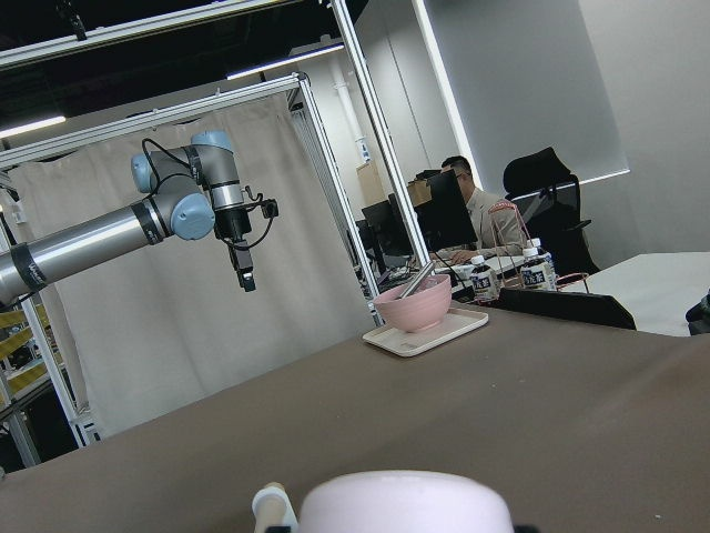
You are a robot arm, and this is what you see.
Input: From where the camera sits, does the surface at [71, 329] lie nearer than the pink cup @ [405, 502]?
Output: no
Input: The surface at [462, 469] is how far from the pink cup @ [405, 502]?
Output: roughly 19.5 inches
Input: what is the distance from camera to the surface at [64, 153] minus the distance to the surface at [395, 297]
Output: roughly 21.6 inches
Input: Which is farther out, the surface at [208, 349] or the surface at [574, 406]?
Output: the surface at [208, 349]
Input: What is the distance between the surface at [64, 153] and the surface at [71, 329], measured point to point?
Output: roughly 25.2 inches
Input: So how far away from us is the surface at [462, 469] in this picture?
Output: roughly 22.4 inches
